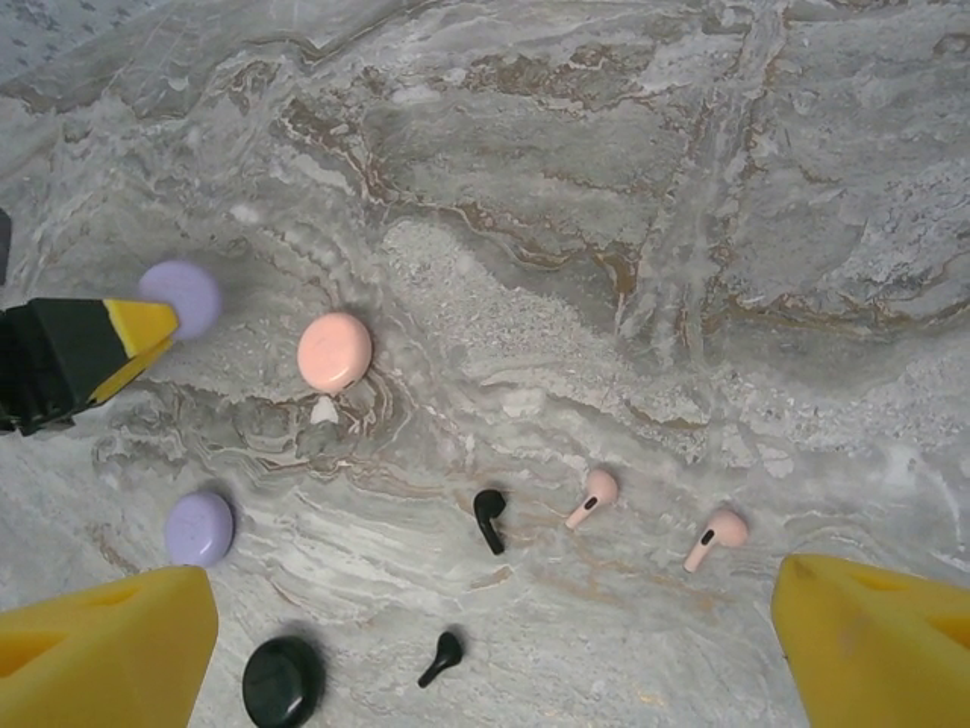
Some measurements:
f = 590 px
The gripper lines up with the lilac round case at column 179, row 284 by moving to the left.
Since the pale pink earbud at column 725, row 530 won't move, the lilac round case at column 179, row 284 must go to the right in the image to meet it.
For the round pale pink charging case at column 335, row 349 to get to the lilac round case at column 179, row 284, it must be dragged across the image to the left.
